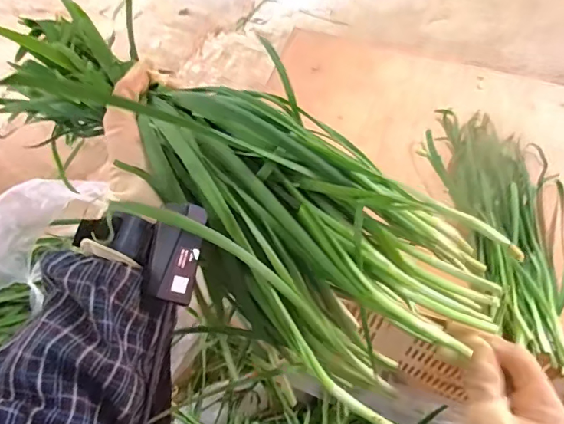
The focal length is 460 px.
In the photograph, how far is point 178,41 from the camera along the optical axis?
1.53 metres

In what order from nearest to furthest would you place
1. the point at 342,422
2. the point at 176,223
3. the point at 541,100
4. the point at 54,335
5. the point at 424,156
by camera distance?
the point at 54,335 < the point at 176,223 < the point at 342,422 < the point at 424,156 < the point at 541,100

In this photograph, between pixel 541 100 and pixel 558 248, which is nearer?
pixel 558 248

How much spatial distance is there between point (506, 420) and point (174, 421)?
55.5 centimetres

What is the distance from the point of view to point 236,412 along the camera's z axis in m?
0.71

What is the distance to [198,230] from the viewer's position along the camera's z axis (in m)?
0.32

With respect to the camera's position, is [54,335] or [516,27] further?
[516,27]

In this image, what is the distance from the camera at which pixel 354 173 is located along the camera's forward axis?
0.35 metres

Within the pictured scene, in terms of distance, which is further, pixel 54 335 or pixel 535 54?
pixel 535 54

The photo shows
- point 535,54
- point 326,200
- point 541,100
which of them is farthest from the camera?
point 535,54

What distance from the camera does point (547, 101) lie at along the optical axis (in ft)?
2.94

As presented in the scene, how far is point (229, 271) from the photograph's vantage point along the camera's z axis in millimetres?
364

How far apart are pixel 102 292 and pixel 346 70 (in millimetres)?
733

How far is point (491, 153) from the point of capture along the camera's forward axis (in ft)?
2.52

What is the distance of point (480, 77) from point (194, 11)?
1.08 meters

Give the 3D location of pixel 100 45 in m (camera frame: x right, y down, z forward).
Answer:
(-0.144, -0.130, 0.374)

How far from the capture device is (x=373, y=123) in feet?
2.69

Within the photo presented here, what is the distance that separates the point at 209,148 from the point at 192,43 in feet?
4.27

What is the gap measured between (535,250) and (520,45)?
1302mm

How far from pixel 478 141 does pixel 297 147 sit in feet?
1.83

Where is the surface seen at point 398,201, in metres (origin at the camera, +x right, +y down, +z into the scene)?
(0.085, -0.007, 0.337)

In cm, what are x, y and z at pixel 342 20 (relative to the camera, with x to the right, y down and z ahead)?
(21.0, -66.5, 169.1)

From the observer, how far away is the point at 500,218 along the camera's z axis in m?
0.67
